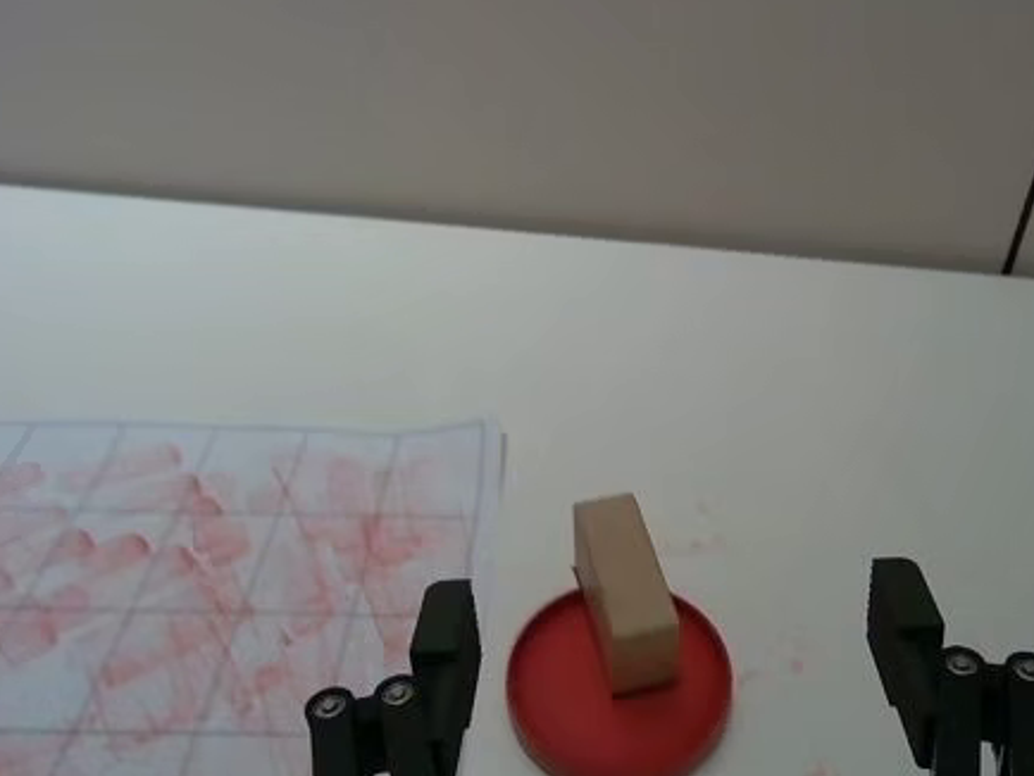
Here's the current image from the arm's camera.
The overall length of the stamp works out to 54 mm.
